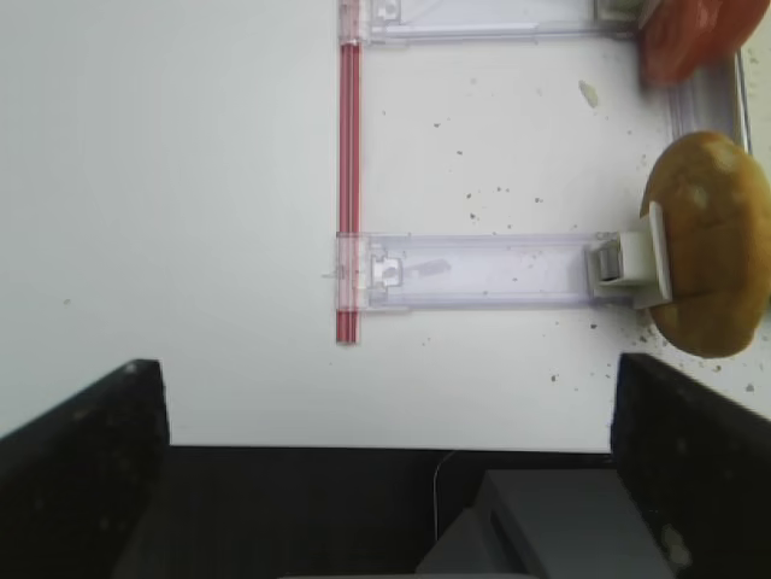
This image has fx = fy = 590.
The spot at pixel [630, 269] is 0.045 metres above the work surface.
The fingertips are 0.164 metres off the work surface.
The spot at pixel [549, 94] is 0.000 metres above the work surface.
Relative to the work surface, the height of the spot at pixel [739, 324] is 0.075 metres.
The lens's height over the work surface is 0.288 metres.
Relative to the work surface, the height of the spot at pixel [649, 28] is 0.021 metres.
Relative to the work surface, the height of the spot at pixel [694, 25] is 0.052 metres.
